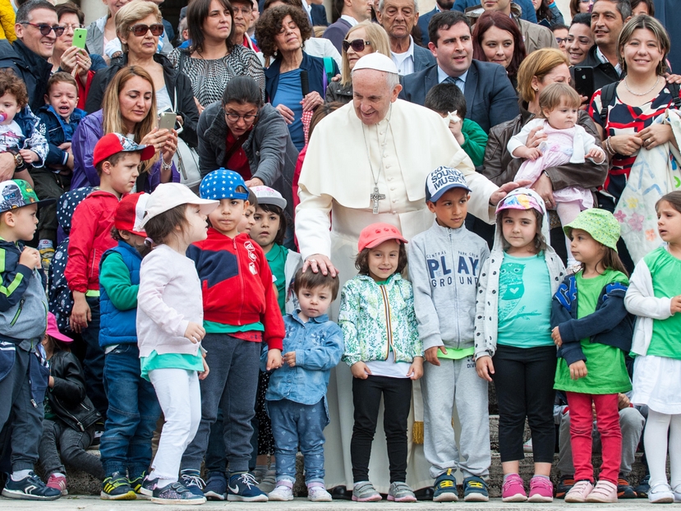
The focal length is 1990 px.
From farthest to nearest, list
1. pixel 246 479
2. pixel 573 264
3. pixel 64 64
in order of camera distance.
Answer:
pixel 64 64 > pixel 573 264 > pixel 246 479

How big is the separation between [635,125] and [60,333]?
14.5ft

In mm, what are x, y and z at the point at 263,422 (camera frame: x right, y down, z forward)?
(-480, 1039, 12352)

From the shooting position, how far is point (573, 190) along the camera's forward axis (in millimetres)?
13239

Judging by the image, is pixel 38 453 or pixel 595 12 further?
pixel 595 12

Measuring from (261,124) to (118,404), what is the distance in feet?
12.6

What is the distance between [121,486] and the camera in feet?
35.3

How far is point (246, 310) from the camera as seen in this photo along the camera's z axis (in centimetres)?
1121

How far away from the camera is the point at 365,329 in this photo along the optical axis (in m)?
11.9

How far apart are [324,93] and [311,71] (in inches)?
8.8

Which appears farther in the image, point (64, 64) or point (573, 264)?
point (64, 64)

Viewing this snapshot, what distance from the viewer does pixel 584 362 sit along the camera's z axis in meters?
11.4

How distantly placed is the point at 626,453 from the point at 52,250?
450 centimetres

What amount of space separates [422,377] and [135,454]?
191 cm

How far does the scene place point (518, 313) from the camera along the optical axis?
38.5ft

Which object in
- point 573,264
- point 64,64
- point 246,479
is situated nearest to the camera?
point 246,479

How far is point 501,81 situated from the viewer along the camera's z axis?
15.1 meters

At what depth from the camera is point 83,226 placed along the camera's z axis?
12.1m

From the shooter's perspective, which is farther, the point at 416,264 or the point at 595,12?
the point at 595,12

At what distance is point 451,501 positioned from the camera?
1135 centimetres

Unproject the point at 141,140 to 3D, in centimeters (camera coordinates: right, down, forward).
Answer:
(-137, -79, 1371)

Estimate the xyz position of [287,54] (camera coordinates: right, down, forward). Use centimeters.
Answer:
(-45, -171, 1691)

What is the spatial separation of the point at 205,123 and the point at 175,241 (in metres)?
4.06
